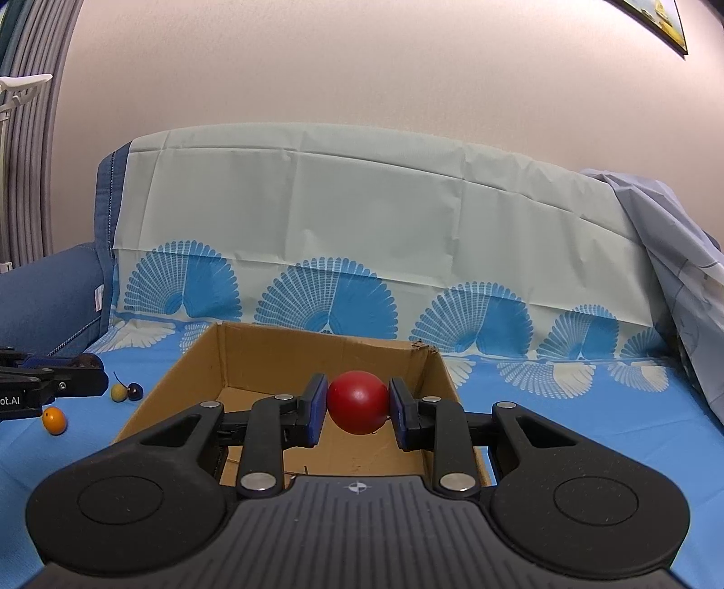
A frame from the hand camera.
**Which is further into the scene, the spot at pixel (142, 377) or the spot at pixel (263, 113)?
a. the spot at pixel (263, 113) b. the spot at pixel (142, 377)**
a

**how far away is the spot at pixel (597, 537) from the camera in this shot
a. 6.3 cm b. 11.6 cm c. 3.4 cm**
c

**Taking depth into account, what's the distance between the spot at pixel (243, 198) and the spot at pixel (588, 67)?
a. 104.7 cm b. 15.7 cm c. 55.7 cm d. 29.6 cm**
a

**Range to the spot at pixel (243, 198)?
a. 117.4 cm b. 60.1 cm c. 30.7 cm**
b

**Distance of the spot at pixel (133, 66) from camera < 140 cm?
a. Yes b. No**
a

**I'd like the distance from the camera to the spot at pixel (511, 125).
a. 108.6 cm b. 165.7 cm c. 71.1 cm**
c

